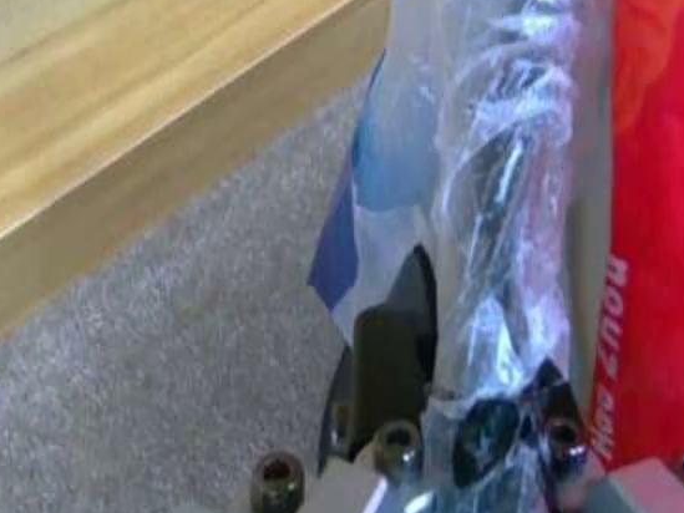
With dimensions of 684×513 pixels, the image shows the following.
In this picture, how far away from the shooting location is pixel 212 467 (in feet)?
1.23

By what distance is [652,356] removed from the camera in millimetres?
125

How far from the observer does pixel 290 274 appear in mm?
410

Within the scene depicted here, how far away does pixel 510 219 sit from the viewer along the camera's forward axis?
0.354ft

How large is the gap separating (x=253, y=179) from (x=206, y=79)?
0.306 ft

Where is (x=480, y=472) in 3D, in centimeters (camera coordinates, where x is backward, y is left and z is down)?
(-10.1, -2.4, 2.8)

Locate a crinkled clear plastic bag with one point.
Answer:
(484, 173)

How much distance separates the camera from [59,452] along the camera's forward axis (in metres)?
0.36

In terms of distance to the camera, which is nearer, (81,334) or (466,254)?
(466,254)

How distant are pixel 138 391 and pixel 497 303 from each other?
31.5cm

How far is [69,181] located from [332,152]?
0.18 meters

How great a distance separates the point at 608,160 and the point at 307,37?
0.26 meters

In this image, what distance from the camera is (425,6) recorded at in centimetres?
13.2

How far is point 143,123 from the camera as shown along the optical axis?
1.055 ft

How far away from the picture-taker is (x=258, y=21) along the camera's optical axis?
0.35m

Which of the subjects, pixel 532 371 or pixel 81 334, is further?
pixel 81 334

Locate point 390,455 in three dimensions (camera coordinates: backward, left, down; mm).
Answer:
(-99, -8, 24)
